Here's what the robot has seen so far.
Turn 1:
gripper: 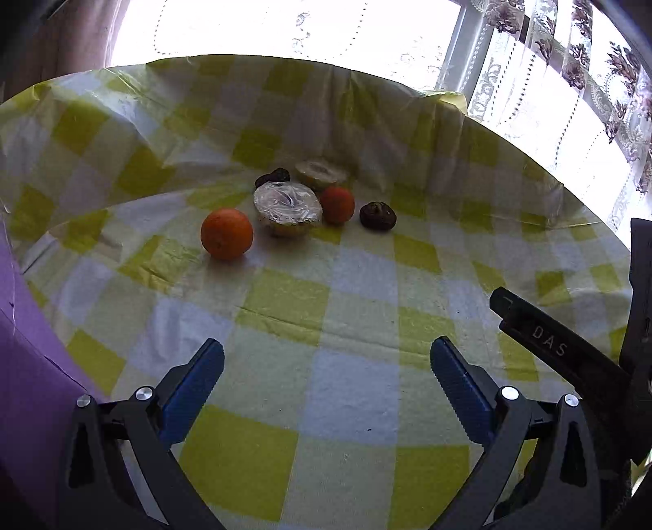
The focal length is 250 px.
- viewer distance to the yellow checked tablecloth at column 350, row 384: 0.144 m
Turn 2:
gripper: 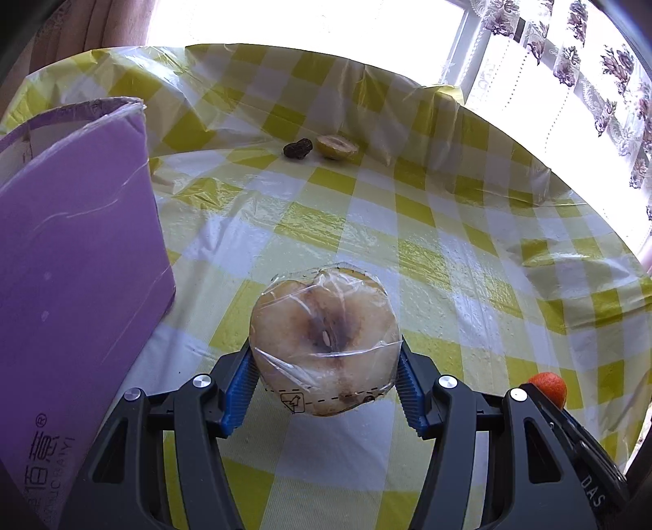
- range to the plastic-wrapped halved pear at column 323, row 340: 0.094 m
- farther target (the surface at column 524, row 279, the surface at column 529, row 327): The surface at column 524, row 279
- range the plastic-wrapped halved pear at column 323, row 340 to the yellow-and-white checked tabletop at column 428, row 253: 0.197 m
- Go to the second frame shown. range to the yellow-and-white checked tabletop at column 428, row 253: 0.252 m
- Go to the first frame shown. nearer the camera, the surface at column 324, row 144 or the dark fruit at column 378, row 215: The dark fruit at column 378, row 215
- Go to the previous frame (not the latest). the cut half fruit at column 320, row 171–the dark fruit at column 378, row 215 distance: 0.094 m
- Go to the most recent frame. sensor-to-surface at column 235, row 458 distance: 0.091 m
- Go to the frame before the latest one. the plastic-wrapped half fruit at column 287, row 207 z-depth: 0.214 m
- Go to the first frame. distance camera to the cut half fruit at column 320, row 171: 0.296 m
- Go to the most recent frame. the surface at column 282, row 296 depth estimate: 0.104 m
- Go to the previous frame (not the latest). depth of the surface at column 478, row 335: 0.196 m
